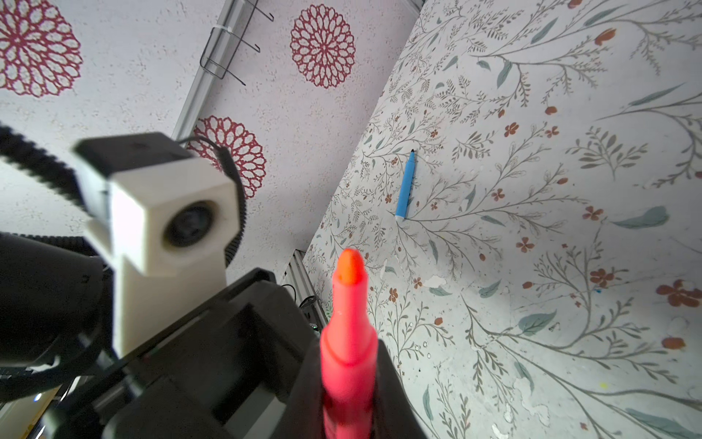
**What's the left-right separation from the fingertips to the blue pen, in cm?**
Roughly 9.2 cm right.

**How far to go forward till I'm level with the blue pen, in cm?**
Around 30.0 cm forward.

